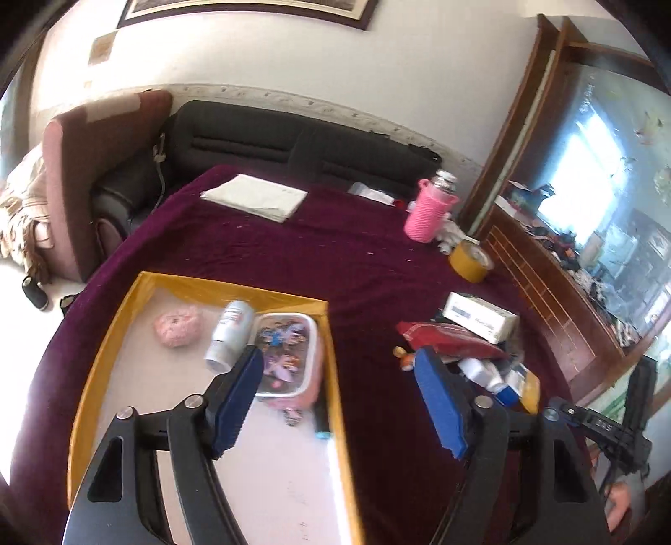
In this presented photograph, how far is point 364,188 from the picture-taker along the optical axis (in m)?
1.28

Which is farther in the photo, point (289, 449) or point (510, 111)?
point (510, 111)

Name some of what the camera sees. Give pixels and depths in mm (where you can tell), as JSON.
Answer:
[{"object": "yellow-rimmed shallow tray", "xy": [334, 377], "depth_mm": 223}, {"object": "white box", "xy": [480, 317], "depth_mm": 331}, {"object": "pink case", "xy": [287, 356], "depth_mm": 225}, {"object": "yellow box", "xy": [105, 356]}, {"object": "white bottle", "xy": [231, 331], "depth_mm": 230}]

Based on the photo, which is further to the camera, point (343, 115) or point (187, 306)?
point (343, 115)

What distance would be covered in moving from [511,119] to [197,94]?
6.714 feet

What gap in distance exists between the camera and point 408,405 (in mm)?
265

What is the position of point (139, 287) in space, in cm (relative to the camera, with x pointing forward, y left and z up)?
(21.8, 21.1, -0.4)

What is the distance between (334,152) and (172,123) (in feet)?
3.27

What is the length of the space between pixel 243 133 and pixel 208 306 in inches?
52.13

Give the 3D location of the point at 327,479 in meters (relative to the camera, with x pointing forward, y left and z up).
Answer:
(0.177, 0.008, -0.171)

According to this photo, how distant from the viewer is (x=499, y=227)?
124.7 cm

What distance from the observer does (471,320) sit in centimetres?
34.4

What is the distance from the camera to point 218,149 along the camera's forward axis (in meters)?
1.19

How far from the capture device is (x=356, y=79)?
1.22 meters

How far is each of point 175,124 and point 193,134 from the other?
5.47 inches

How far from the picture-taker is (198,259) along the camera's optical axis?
33.1 cm

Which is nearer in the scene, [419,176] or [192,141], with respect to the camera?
[192,141]

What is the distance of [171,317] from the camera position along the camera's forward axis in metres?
0.22
